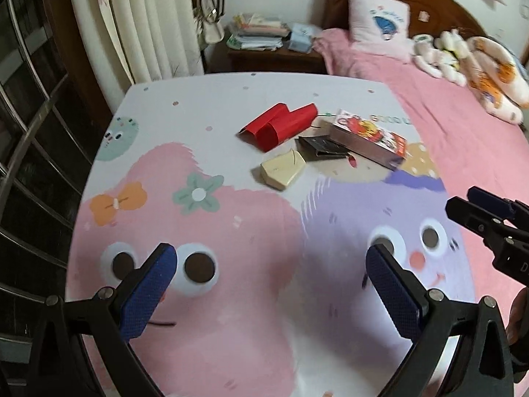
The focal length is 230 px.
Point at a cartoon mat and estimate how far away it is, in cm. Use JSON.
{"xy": [204, 300], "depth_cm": 23.4}
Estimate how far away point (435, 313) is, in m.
0.052
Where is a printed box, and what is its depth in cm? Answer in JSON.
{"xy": [370, 134], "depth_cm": 33.6}
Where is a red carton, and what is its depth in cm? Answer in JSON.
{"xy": [281, 125], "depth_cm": 32.1}
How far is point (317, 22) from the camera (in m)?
1.078
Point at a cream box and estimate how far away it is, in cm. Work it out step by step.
Location: (283, 169)
Edge pixels: (264, 180), (304, 160)
Span in the image = √((304 - 264)² + (180 - 160)²) = 45 px
Actual span ≈ 6.4 cm
Distance from the camera = focal length × actual span / span in the image = 230 × 6.4 / 45 = 32.7 cm
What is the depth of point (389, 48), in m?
0.864
